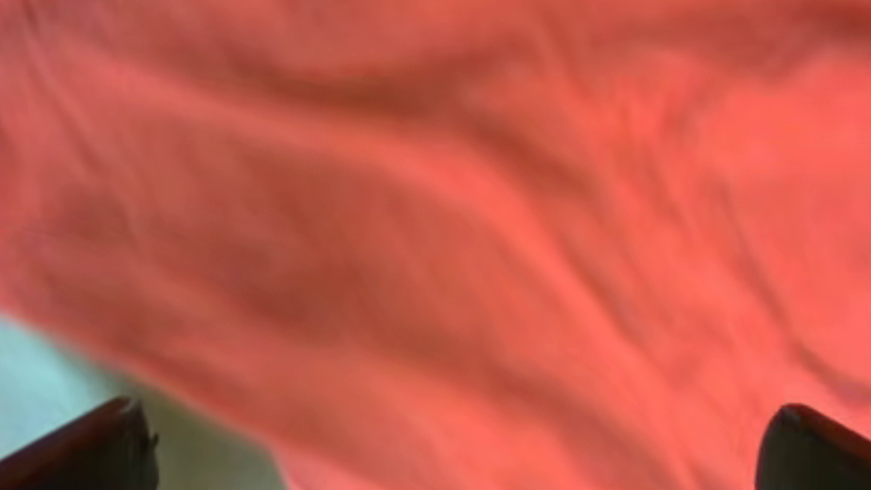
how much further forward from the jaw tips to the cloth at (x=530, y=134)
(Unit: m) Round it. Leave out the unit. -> 0.19
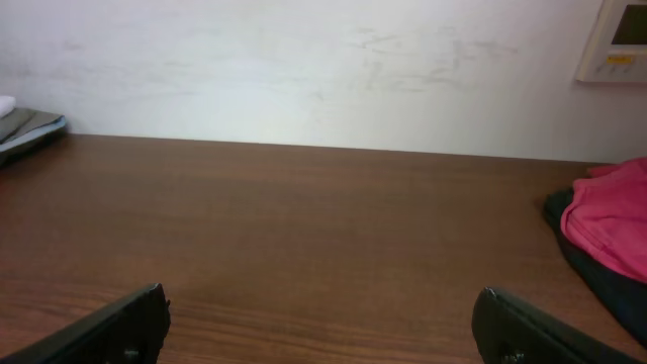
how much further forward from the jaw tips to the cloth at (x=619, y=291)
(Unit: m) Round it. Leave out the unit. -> 0.17
